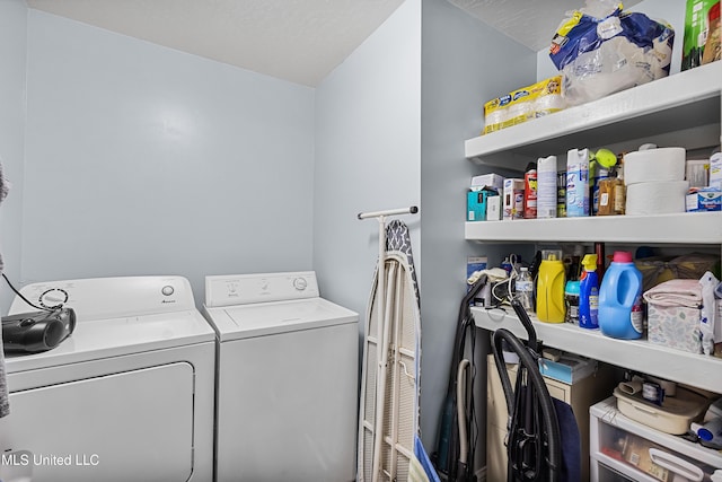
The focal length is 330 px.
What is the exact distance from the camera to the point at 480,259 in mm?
1669

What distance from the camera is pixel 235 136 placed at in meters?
2.20

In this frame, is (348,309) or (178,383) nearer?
(178,383)

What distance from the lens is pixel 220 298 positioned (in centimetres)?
185

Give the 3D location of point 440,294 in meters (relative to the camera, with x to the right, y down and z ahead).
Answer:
(0.37, 0.25, 1.53)

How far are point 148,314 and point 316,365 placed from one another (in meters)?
0.87

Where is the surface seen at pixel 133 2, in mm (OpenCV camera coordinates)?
(-1098, -1150, 1594)

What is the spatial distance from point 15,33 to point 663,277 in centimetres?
291

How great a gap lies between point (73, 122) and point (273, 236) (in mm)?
1238

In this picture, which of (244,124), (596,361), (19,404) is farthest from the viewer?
(244,124)

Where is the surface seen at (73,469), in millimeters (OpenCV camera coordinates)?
(-985, 782, 1132)

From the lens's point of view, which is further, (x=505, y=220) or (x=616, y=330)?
(x=505, y=220)

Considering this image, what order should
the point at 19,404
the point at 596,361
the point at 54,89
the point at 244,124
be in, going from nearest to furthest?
1. the point at 19,404
2. the point at 596,361
3. the point at 54,89
4. the point at 244,124

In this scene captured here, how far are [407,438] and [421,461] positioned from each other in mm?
211

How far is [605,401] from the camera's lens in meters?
1.29

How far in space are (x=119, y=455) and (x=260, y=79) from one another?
219 cm

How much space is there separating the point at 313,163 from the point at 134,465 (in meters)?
1.97

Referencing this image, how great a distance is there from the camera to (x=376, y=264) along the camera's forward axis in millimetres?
1769

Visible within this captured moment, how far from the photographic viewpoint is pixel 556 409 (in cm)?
123

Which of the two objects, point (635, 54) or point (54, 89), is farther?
point (54, 89)

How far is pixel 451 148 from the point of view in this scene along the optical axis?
5.15 ft

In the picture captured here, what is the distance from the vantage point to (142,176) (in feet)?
6.33

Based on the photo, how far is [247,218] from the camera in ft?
7.39
